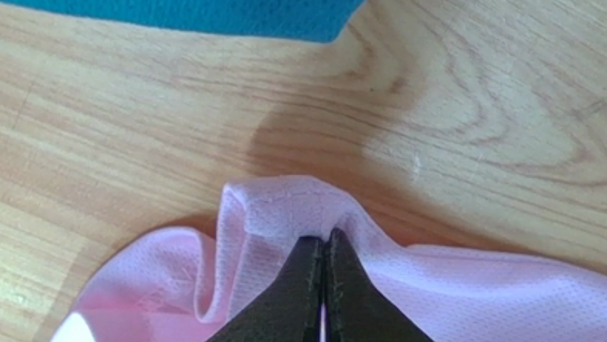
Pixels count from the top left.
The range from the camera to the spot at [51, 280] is 19cm.
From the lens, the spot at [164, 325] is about 19cm away.
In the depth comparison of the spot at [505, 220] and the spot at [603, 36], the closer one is the spot at [603, 36].
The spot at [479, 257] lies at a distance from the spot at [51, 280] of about 12cm.
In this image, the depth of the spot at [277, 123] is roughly 15cm.
